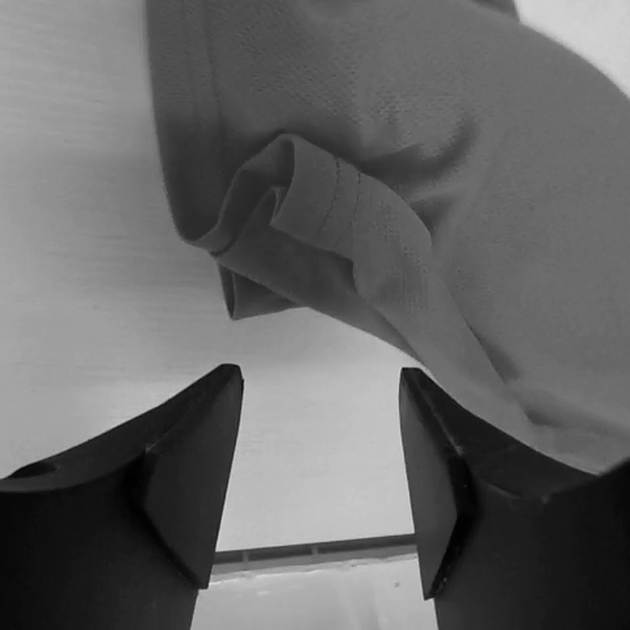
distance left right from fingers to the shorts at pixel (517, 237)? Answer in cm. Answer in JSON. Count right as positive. {"right_cm": 7.1}
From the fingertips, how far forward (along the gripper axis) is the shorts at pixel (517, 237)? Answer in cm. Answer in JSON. {"answer_cm": 6.4}
